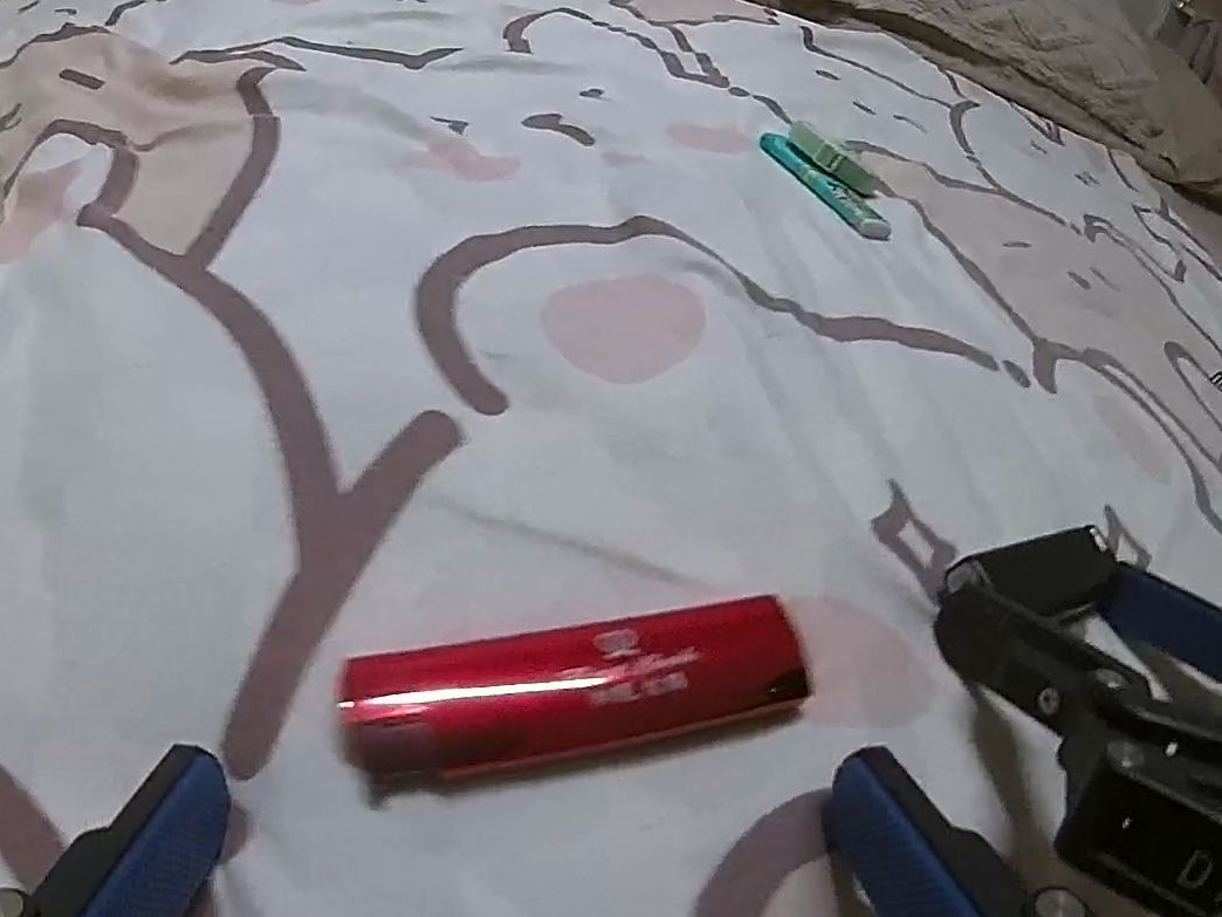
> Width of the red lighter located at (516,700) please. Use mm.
21mm.
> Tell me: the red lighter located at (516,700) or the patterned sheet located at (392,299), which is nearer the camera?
The red lighter.
